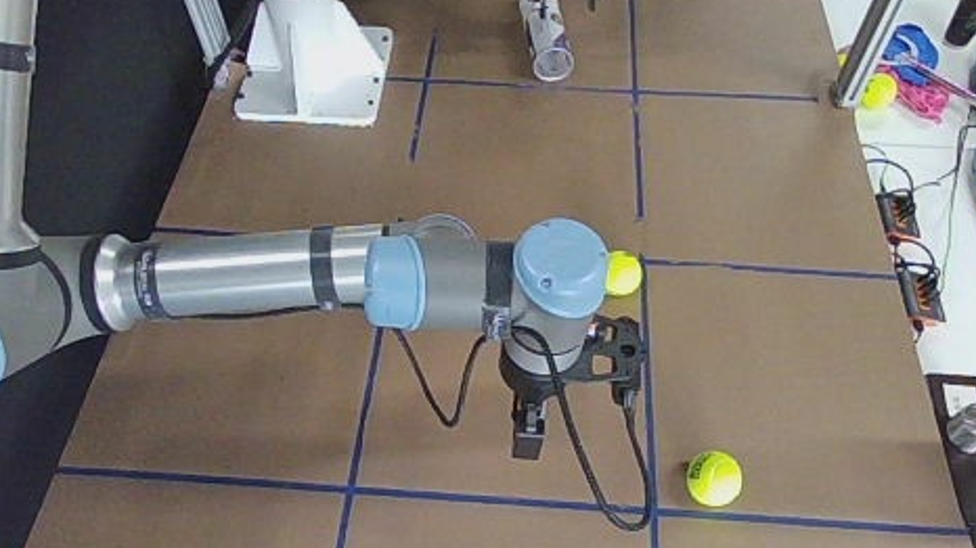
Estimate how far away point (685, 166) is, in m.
1.357
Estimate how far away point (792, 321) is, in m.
1.179
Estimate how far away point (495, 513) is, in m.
1.003
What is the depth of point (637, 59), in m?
1.513
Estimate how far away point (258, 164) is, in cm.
135.4
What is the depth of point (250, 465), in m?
1.038
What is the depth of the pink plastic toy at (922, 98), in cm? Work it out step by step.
Edges: (899, 86), (945, 109)
Real span ≈ 10.5 cm
Span in pixels = √((945 − 899)² + (109 − 86)²) = 51 px
Focal length ≈ 770 px
Distance from the camera = focal length × real span / span in pixels = 770 × 10.5 / 51 = 158.5 cm
